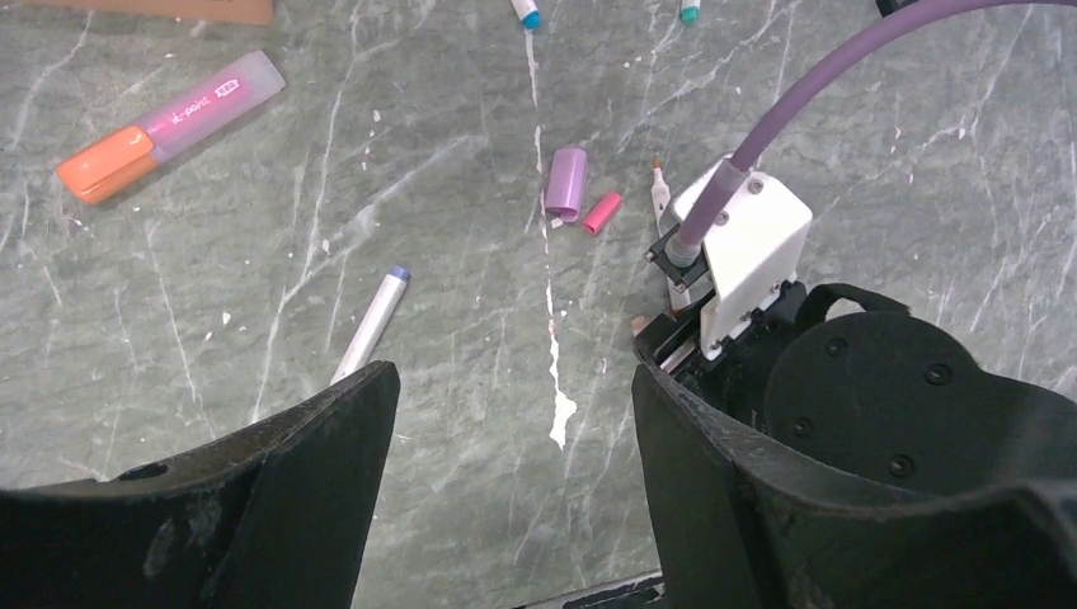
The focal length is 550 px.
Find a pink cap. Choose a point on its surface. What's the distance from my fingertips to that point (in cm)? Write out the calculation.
Where the fingertips would meet: at (514, 372), depth ≈ 14.9 cm
Pink cap: at (602, 212), depth ≈ 36.3 cm
Ahead = object depth − fingertip depth = 36.3 − 14.9 = 21.4 cm
Right of the fingertips ≈ 4.9 cm
Down from the fingertips ≈ -8.1 cm
Straight-line distance = √(ahead² + right² + down²) = √(21.4² + 4.9² + (-8.1)²) = 23.4 cm
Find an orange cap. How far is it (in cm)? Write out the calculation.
Position in the image: (108, 165)
Edges: (68, 188), (151, 141)
Apparent size = √((151 − 68)² + (188 − 141)²) = 95 px
Real size ≈ 4.4 cm
Distance = focal length × real size / apparent size = 550 × 4.4 / 95 = 25.5 cm
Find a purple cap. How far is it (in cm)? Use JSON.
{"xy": [567, 182], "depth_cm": 34.5}
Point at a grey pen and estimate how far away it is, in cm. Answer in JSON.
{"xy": [372, 324], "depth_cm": 32.2}
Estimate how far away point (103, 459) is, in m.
0.288
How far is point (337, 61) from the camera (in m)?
0.317
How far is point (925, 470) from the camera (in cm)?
14.3
